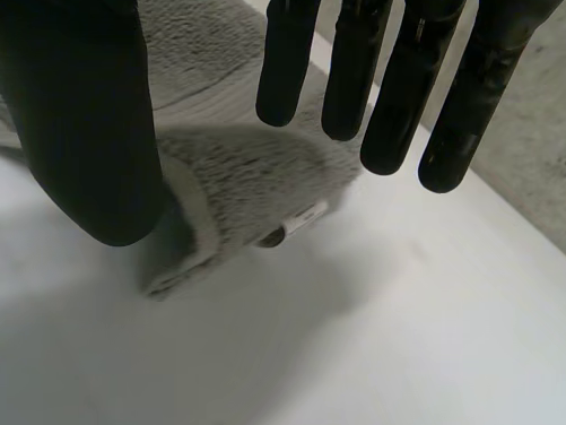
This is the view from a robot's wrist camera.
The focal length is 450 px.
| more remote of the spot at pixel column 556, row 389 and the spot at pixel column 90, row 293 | the spot at pixel column 556, row 389 |
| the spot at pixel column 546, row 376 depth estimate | 23 centimeters |
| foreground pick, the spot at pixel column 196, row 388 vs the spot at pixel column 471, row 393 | the spot at pixel column 196, row 388 |
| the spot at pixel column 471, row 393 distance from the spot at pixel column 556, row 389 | 8 centimeters |
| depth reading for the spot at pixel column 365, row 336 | 17 centimeters |
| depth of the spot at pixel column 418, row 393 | 16 centimeters |
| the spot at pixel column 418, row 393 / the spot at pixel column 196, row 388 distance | 9 centimeters |
